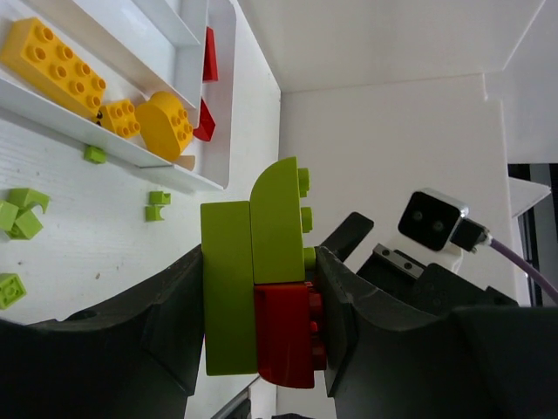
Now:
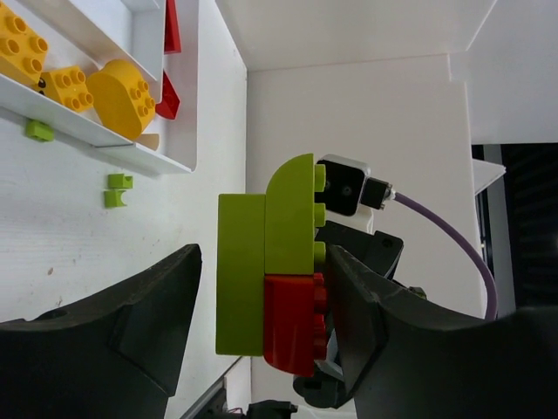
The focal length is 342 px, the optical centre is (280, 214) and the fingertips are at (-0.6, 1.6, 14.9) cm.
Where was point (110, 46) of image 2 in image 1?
[156, 80]
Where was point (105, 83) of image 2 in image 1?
[151, 112]
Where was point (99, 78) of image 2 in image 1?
[146, 109]
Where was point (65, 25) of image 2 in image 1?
[120, 65]
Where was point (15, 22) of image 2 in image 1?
[82, 68]
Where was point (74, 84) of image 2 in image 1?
[125, 115]
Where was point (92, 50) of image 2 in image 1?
[141, 84]
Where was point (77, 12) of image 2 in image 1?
[130, 54]
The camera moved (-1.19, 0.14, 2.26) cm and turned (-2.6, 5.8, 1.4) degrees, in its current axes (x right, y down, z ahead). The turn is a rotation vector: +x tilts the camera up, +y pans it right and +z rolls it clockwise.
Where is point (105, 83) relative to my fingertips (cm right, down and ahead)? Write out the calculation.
Same point in image 1: (151, 112)
Lens distortion: small
Corrected for the turn = (151, 112) rotated by (2.6, -5.8, -1.4) degrees = (105, 94)
Disparity in y = 94 − 83 = 11 px
Pixels from centre = 94 − 214 = -120 px
Depth = (focal length × move down − pixels from centre × move ahead) ÷ disparity = (342 × 0.14 − (-120) × 2.26) ÷ 11 = (47.88 − (-271.2)) ÷ 11 = 319.08 ÷ 11 = 29.0 cm
Right of the camera ≈ -15.0 cm
Down from the camera ≈ -11.2 cm
From the fingertips = (right, down, depth) − fingertips = (-15.0, -11.2, 29.0) − (-0.6, 1.6, 14.9) = (-14.4, -12.8, 14.1) cm
Between the fingers? no
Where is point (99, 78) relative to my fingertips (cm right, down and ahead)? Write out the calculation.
Same point in image 1: (146, 109)
Lens distortion: small
Corrected for the turn = (146, 109) rotated by (2.6, -5.8, -1.4) degrees = (99, 90)
Disparity in y = 90 − 78 = 12 px
Pixels from centre = 90 − 214 = -124 px
Depth = (focal length × move down − pixels from centre × move ahead) ÷ disparity = (342 × 0.14 − (-124) × 2.26) ÷ 12 = (47.88 − (-280.24)) ÷ 12 = 328.12 ÷ 12 = 27.3 cm
Right of the camera ≈ -14.6 cm
Down from the camera ≈ -10.9 cm
From the fingertips = (right, down, depth) − fingertips = (-14.6, -10.9, 27.3) − (-0.6, 1.6, 14.9) = (-14.0, -12.5, 12.4) cm
Between the fingers? no
